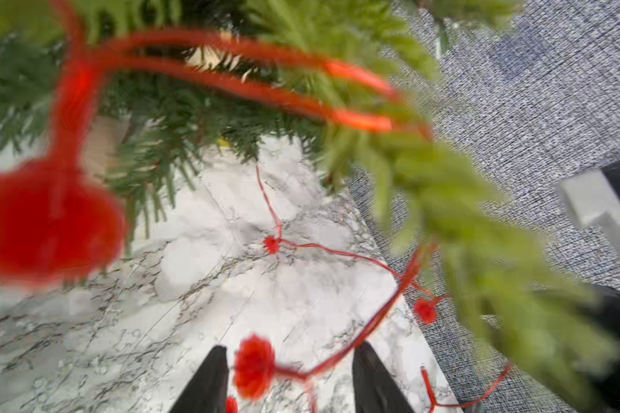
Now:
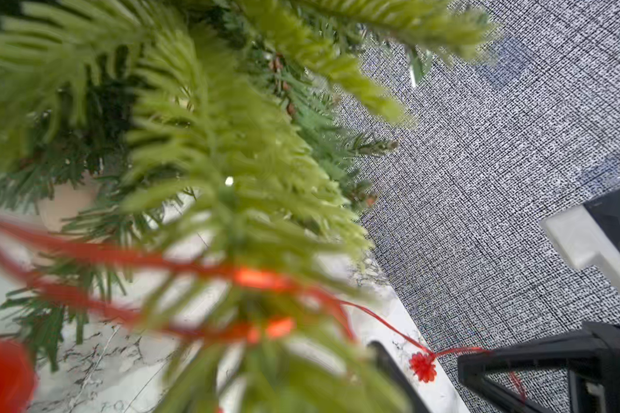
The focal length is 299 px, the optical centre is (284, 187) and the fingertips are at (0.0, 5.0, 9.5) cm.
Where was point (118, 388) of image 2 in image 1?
[136, 318]
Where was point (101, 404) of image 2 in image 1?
[121, 330]
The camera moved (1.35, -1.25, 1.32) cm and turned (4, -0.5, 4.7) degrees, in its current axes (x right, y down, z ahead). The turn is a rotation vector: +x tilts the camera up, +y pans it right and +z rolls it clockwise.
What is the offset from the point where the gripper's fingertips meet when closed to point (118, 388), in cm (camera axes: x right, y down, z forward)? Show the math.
Match in image 1: (136, 318)
Lens distortion: small, but non-square pixels can throw off triangulation
Depth ≈ 20.6 cm
Right of the camera ≈ -11.5 cm
Down from the camera ≈ 13.0 cm
From the fingertips = (right, down, depth) - fingertips = (-11.5, 13.0, 20.6) - (0.0, 5.0, 9.5) = (-11.5, 8.0, 11.1) cm
Between the fingers? no
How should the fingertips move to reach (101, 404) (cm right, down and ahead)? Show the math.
Match in image 1: (121, 330)
Lens distortion: small, but non-square pixels can throw off triangulation
Depth ≈ 19.6 cm
Right of the camera ≈ -12.1 cm
Down from the camera ≈ 13.3 cm
From the fingertips = (right, down, depth) - fingertips = (-12.1, 13.3, 19.6) - (0.0, 5.0, 9.5) = (-12.1, 8.3, 10.1) cm
Between the fingers? no
